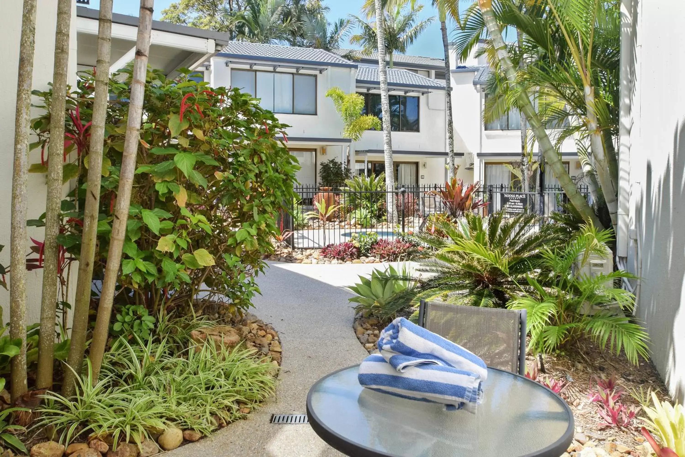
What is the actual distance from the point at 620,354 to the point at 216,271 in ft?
11.7

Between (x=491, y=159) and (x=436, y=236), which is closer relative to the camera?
(x=436, y=236)

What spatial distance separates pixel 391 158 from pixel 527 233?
1326 cm

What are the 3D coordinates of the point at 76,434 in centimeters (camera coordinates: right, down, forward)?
(-149, 115, 302)

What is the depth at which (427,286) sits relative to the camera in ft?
16.7

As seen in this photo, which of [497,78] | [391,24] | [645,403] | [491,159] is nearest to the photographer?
[645,403]

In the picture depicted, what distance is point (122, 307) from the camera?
3924 millimetres

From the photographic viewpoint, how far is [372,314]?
19.3ft

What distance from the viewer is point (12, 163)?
12.4 ft

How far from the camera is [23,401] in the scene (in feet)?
10.1

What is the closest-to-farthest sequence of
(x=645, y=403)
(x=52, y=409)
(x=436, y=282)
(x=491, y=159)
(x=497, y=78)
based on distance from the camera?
1. (x=52, y=409)
2. (x=645, y=403)
3. (x=436, y=282)
4. (x=497, y=78)
5. (x=491, y=159)

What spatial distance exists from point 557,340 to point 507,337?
138cm

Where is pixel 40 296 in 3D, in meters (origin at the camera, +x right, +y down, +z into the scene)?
(-2.18, 0.49, 3.88)

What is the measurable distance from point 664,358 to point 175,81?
4.38 meters

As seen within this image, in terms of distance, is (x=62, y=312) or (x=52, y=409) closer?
(x=52, y=409)

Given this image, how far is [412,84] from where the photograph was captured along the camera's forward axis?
23.9m

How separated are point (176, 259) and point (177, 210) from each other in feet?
1.22

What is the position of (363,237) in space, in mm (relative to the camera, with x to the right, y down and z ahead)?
(439, 197, 11195)

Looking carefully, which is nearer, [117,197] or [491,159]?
[117,197]

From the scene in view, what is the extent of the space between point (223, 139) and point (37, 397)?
2097 millimetres

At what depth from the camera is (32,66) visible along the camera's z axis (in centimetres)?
304

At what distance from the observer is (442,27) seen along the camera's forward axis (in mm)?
21422

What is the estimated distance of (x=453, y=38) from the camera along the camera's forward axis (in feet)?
45.3
